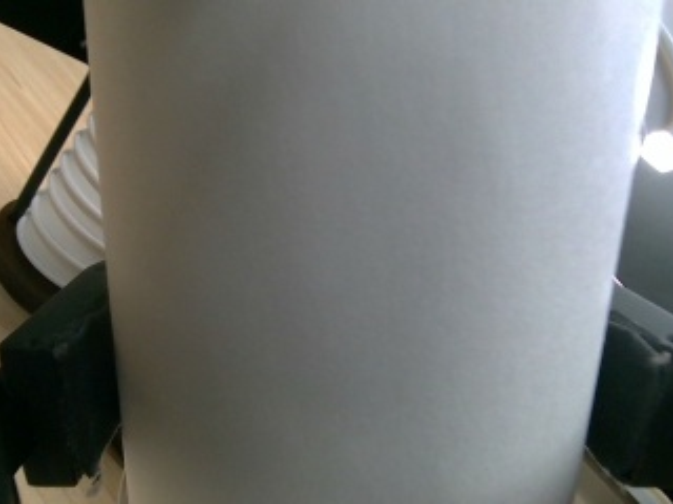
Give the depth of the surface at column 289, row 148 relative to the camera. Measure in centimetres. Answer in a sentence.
From where the picture was taken, the surface at column 289, row 148 is about 4.7 centimetres away.

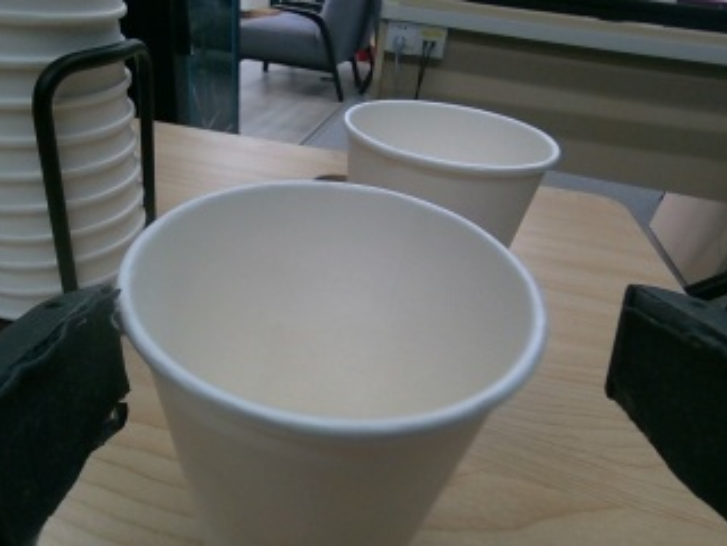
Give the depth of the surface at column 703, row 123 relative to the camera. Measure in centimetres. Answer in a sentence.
From where the picture was taken, the surface at column 703, row 123 is about 147.4 centimetres away.

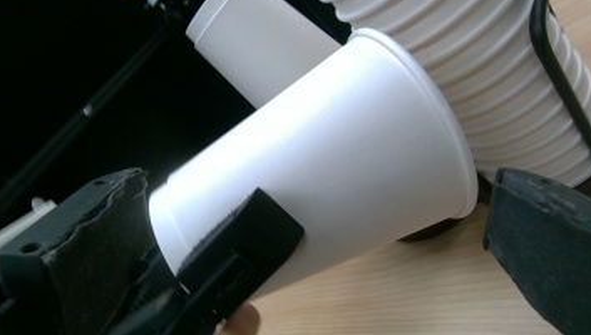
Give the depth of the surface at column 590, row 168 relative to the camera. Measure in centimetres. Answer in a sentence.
From where the picture was taken, the surface at column 590, row 168 is about 22.2 centimetres away.

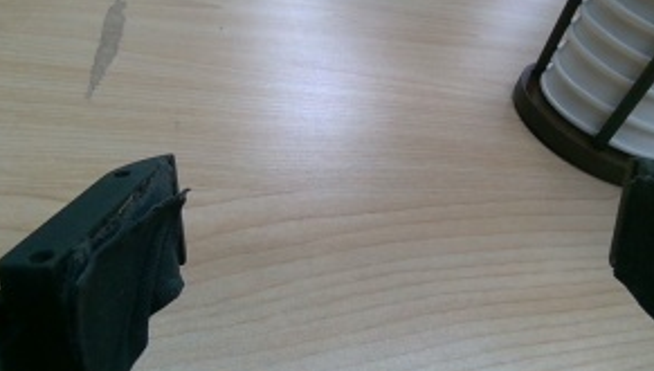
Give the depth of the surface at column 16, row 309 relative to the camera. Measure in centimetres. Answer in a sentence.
From where the picture was taken, the surface at column 16, row 309 is about 6.4 centimetres away.

